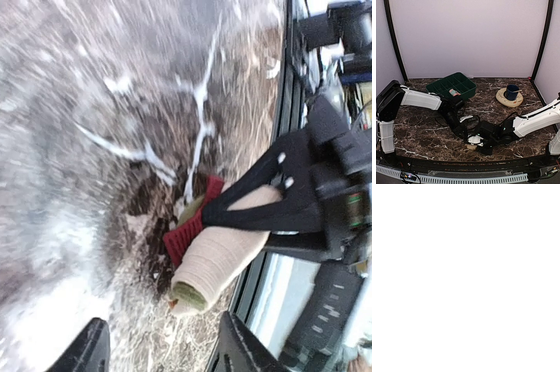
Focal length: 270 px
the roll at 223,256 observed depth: 6 in
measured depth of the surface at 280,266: 11 in
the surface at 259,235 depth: 6 in
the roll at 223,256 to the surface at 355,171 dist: 3 in
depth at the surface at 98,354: 3 in
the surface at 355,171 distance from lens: 4 in
